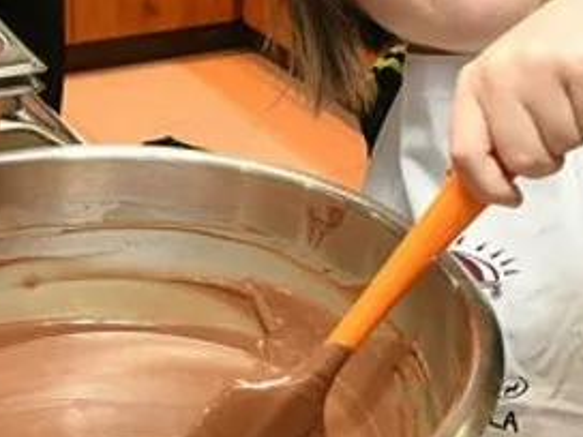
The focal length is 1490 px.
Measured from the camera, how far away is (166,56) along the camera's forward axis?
13.0ft

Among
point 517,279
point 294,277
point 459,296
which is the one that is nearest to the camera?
point 459,296

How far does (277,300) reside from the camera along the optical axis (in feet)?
3.00

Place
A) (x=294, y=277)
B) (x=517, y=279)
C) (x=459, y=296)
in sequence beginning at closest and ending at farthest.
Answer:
1. (x=459, y=296)
2. (x=294, y=277)
3. (x=517, y=279)

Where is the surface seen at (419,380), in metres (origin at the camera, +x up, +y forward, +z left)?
(-0.09, 0.80, -0.07)

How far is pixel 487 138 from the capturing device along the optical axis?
728mm

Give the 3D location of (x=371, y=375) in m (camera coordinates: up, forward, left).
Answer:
(-0.09, 0.84, -0.05)

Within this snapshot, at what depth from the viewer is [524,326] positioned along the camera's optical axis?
1.12m

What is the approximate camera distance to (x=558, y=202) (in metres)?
1.11

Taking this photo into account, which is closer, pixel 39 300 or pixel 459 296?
pixel 459 296

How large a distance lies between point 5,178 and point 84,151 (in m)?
0.05

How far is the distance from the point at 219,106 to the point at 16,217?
2776 mm

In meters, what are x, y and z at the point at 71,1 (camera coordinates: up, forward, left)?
(0.55, 3.72, 0.55)

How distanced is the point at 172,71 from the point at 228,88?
0.19m

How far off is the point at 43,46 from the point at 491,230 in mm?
1614

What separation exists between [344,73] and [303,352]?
405mm

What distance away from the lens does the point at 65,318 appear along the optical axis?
93 centimetres

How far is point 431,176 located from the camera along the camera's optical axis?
120 centimetres

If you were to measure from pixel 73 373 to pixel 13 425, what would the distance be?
7 cm

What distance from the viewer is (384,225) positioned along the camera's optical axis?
84 centimetres

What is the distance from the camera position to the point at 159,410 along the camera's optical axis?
2.80ft

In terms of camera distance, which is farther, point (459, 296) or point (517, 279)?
point (517, 279)

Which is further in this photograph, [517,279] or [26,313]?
[517,279]
